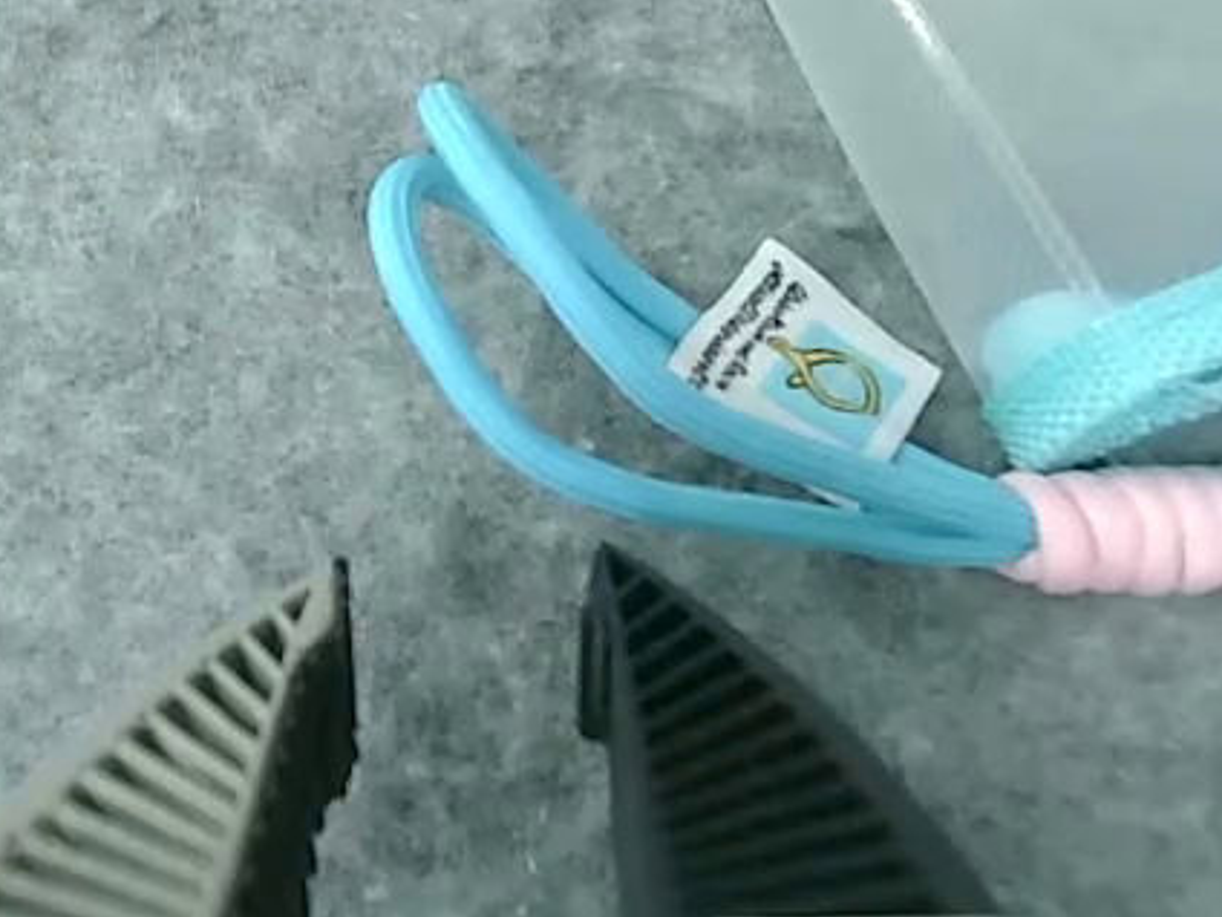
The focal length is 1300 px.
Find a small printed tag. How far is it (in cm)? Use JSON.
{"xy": [788, 353], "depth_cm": 16.7}
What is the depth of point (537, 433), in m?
0.15
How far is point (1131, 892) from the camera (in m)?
0.15
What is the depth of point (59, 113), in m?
0.20
